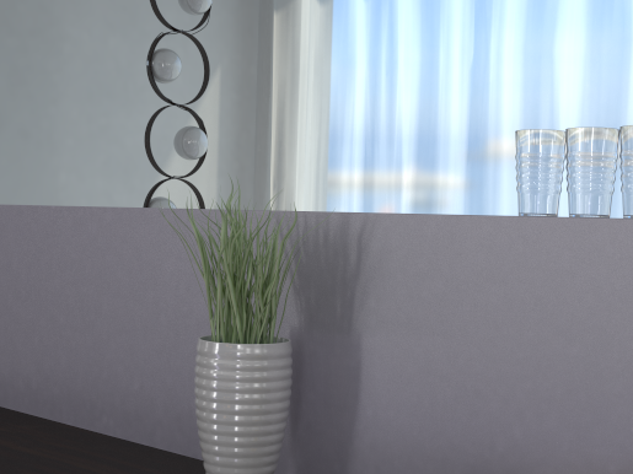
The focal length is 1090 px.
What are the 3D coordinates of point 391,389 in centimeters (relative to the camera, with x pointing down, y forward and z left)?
(23, 163, -11)

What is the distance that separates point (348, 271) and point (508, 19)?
11.8ft

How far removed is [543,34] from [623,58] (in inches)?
16.5

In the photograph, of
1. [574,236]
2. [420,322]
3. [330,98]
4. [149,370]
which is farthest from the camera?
[330,98]

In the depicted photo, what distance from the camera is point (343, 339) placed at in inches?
67.0

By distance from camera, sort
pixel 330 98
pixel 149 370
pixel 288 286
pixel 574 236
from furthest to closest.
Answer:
pixel 330 98 > pixel 149 370 > pixel 288 286 > pixel 574 236

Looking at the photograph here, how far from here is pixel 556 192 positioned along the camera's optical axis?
1.49 m

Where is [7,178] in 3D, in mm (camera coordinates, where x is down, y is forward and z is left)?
(-276, 5210, 1461)

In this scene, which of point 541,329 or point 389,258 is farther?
point 389,258

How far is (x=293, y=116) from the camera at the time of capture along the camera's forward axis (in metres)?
6.01

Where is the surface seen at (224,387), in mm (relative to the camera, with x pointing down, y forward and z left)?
(222, 1606, 136)

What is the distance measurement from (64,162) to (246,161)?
1202 millimetres

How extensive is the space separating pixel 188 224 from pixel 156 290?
0.50 ft

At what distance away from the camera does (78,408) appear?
2209 mm

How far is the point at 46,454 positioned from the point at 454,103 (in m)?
3.64

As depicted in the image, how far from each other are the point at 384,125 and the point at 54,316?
347cm

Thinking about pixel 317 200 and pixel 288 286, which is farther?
pixel 317 200

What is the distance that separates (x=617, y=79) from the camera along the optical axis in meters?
4.64

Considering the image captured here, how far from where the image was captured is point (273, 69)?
6.08 m

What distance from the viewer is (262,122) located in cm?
620

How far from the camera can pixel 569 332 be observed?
1.42 metres

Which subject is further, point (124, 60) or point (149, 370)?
point (124, 60)

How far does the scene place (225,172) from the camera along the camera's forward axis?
618 cm
